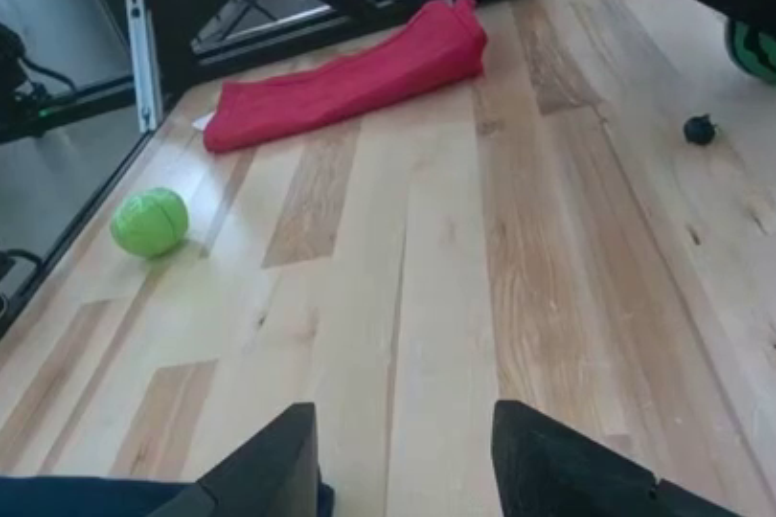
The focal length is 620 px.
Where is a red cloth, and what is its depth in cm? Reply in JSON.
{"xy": [271, 110], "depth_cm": 53.7}
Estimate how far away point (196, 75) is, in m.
0.711
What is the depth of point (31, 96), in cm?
75.8
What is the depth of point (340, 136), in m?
0.482
